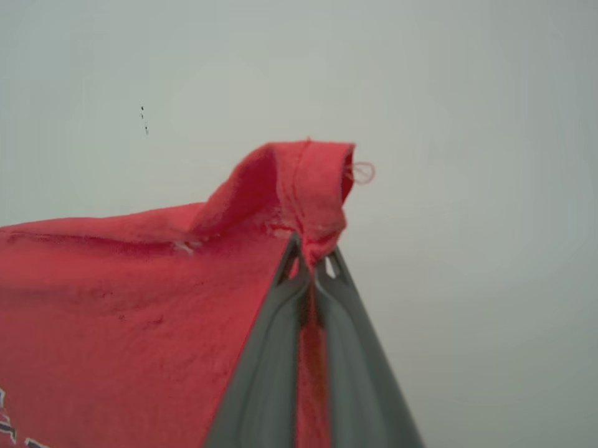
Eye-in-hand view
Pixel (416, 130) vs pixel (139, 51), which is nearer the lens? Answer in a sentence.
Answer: For pixel (416, 130) versus pixel (139, 51), closer to the camera is pixel (416, 130).
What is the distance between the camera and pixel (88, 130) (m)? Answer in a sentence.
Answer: The estimated depth of pixel (88, 130) from the camera is 0.441 meters.
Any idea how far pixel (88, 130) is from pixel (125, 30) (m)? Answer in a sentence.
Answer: The actual distance between pixel (88, 130) and pixel (125, 30) is close to 0.150 meters.
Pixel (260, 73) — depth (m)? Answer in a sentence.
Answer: From the lens, pixel (260, 73) is about 0.355 meters away.
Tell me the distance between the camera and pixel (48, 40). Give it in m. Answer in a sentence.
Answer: The estimated depth of pixel (48, 40) from the camera is 0.441 meters.
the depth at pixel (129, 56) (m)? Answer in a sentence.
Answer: The camera's distance to pixel (129, 56) comes out to 0.400 meters.
